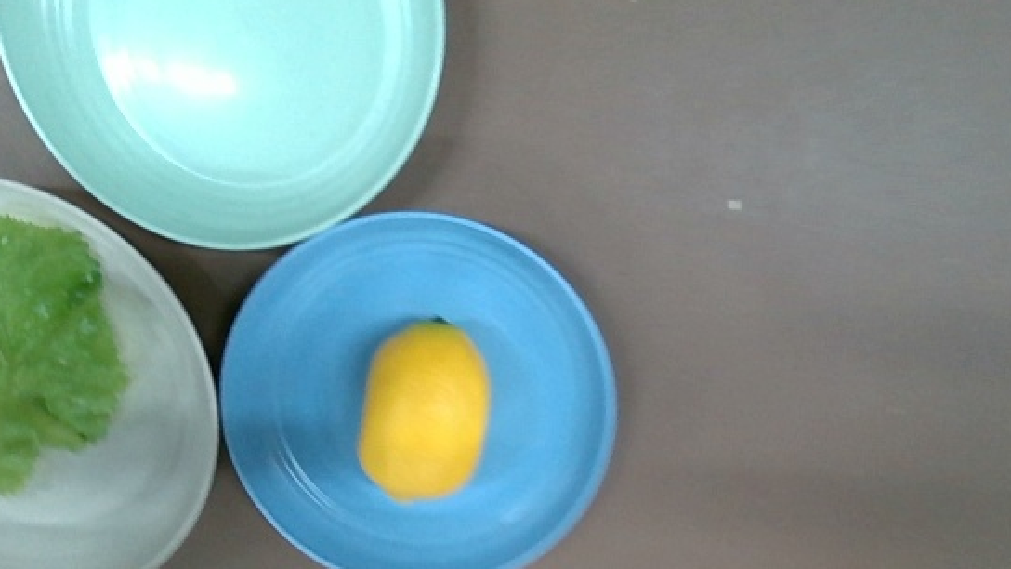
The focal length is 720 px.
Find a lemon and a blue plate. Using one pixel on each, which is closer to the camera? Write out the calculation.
Lemon: pixel (424, 410), depth ≈ 32.4 cm
Blue plate: pixel (534, 335), depth ≈ 36.8 cm
Compare the depths: 32.4 < 36.8
Answer: lemon
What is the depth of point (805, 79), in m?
0.342
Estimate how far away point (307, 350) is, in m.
0.368
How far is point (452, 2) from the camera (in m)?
0.335
